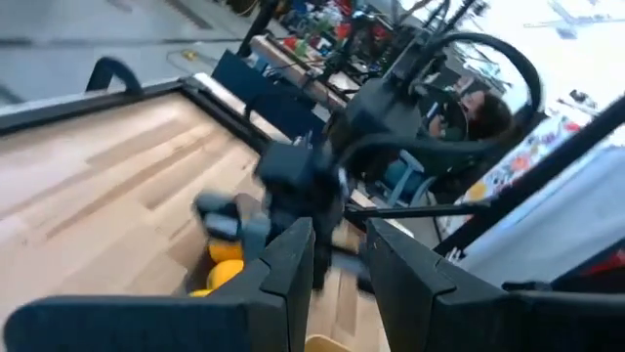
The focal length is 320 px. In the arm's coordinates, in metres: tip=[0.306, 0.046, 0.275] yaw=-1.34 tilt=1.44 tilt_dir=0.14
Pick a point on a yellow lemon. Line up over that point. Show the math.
Yellow lemon: at (230, 265)
Going straight down, the gripper lands: below the image
Offset right in the image ≈ 0.027 m
Offset up in the image ≈ 0.200 m
Image right, in the arm's axes = (cos(yaw), sin(yaw)) = (cos(-1.34), sin(-1.34)) = (0.229, -0.973)
Image up, in the arm's axes = (-sin(yaw), cos(yaw)) = (0.973, 0.229)
Move = offset right × image right + offset up × image up = 0.027 × (0.229, -0.973) + 0.200 × (0.973, 0.229) = (0.201, 0.020) m
Target = tip + move = (0.306, 0.046) + (0.201, 0.020) = (0.507, 0.066) m
Length of the move = √(0.201² + 0.020²) = 0.202 m
Already lined up (within 0.02 m)? 0.202 ≥ 0.02, so no
